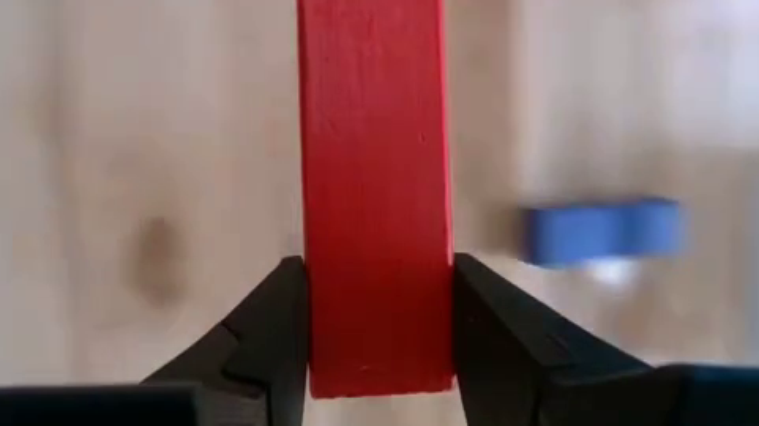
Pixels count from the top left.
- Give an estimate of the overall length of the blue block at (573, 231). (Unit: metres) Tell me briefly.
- around 0.042 metres
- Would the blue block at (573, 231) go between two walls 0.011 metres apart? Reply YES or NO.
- NO
